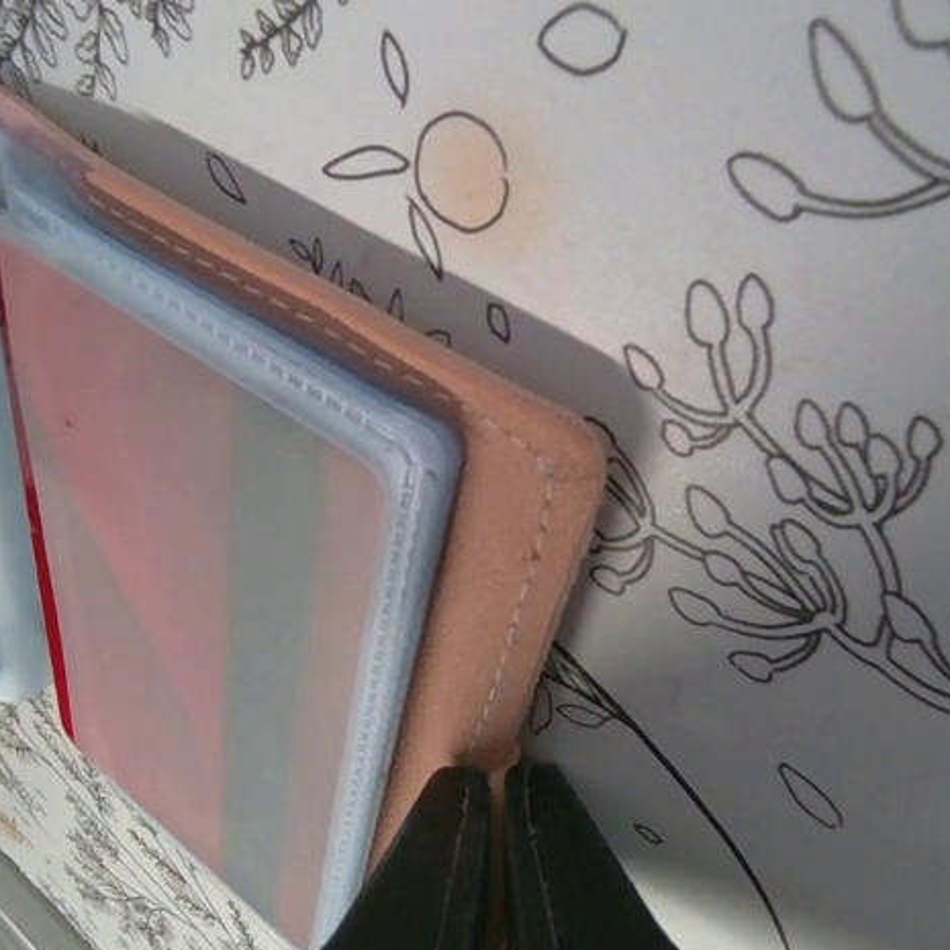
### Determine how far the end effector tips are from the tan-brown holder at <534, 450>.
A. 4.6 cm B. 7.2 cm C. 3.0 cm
A. 4.6 cm

